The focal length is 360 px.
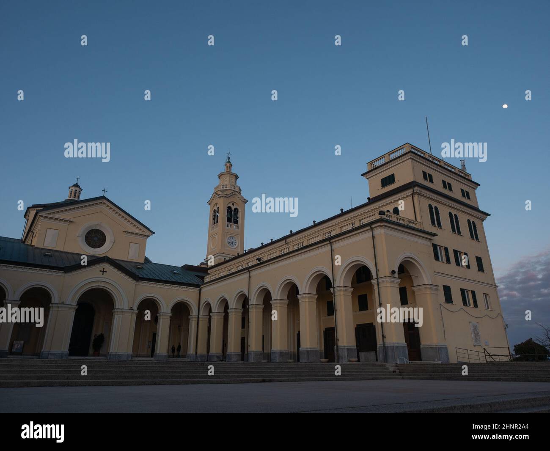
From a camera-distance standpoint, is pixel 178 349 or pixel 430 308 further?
pixel 178 349

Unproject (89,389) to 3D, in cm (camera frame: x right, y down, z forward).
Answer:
(-492, 435, 946)

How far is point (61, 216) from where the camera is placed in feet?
113

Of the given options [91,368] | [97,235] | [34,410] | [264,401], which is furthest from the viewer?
[97,235]

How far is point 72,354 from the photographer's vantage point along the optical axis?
31.2m

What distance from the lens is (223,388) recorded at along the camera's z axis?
32.1 ft

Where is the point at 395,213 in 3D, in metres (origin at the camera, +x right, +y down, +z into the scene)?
(9.12, -0.91, 26.98)

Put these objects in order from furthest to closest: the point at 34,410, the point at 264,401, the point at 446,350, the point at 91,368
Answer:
the point at 446,350, the point at 91,368, the point at 264,401, the point at 34,410

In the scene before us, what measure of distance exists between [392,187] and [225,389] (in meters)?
23.3

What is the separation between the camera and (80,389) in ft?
31.1

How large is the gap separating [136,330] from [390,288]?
27177 mm

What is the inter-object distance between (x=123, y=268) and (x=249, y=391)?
26.2m

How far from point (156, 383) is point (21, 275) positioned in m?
22.0

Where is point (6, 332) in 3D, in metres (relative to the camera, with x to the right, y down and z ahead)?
(-19.26, 7.67, 25.55)

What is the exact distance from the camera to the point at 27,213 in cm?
4100

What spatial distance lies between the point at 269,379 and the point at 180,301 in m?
24.7

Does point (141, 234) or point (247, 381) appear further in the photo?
point (141, 234)

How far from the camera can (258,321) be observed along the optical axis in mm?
29719

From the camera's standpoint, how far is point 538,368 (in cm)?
1504

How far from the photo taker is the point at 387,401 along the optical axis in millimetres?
5688

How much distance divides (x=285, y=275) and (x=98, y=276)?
1593 cm

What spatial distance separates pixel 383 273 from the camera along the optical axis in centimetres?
2100

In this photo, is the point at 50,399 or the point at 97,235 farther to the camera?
the point at 97,235
